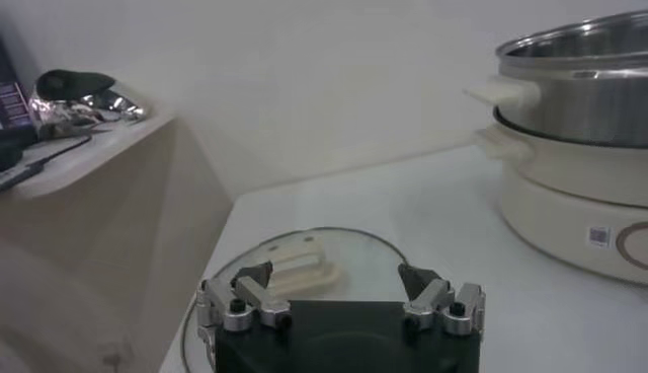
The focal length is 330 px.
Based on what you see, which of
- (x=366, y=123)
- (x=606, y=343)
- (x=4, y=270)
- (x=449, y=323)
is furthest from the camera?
(x=4, y=270)

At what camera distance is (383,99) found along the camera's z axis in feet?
2.167

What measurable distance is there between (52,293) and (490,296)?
1.012 m

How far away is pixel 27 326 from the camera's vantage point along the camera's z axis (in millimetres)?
889

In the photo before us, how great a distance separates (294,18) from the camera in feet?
1.953

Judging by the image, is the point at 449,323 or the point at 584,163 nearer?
the point at 449,323

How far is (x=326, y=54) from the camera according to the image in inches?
24.51

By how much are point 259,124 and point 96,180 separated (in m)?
0.382

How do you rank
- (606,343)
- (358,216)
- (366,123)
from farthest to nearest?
1. (366,123)
2. (358,216)
3. (606,343)

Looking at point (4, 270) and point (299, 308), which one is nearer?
point (299, 308)

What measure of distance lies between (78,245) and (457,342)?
35.88 inches

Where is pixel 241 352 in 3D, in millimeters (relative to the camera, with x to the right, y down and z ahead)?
(-33, 63, 128)

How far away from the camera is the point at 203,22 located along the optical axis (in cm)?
59.5

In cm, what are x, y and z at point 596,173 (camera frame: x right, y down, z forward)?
(24.2, -1.2, 29.4)

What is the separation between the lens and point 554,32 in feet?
1.423

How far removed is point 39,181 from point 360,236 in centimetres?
39.3

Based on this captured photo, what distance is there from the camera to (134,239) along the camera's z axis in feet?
2.560

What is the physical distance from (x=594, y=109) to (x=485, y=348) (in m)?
0.226

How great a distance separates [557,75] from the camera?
0.936 feet

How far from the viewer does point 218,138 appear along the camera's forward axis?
687 millimetres

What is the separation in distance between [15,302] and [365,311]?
1.095 meters

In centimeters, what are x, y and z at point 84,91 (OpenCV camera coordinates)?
(-41.5, -16.5, 56.8)

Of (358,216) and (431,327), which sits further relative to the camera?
(358,216)
